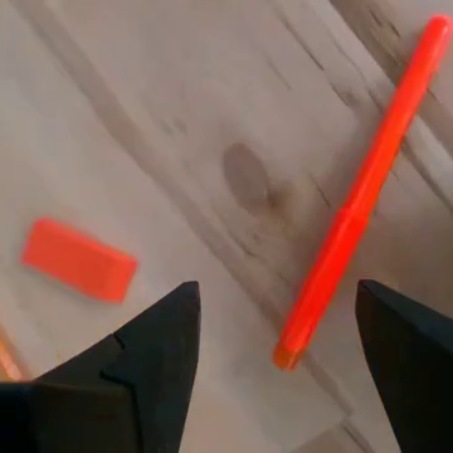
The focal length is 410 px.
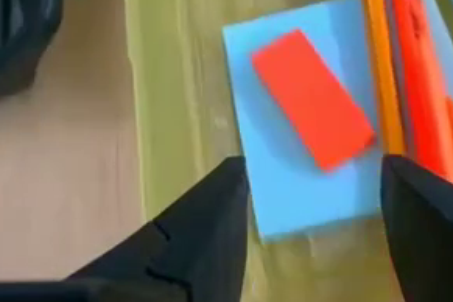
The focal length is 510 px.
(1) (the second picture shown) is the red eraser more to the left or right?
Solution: Right.
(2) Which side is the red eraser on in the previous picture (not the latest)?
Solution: Left.
